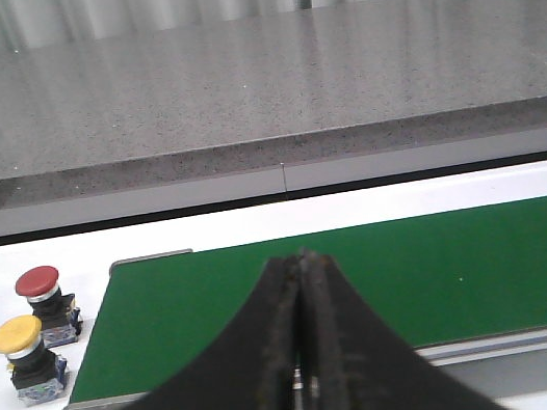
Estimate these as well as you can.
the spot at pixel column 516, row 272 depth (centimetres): 40.5
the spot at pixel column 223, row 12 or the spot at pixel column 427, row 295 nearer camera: spot at pixel column 427, row 295
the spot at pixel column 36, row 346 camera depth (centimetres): 44.0
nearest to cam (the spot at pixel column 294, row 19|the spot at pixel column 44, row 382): spot at pixel column 44, row 382
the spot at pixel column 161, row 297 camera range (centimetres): 45.2
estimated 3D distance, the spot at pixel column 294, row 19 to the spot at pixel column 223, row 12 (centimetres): 16.7
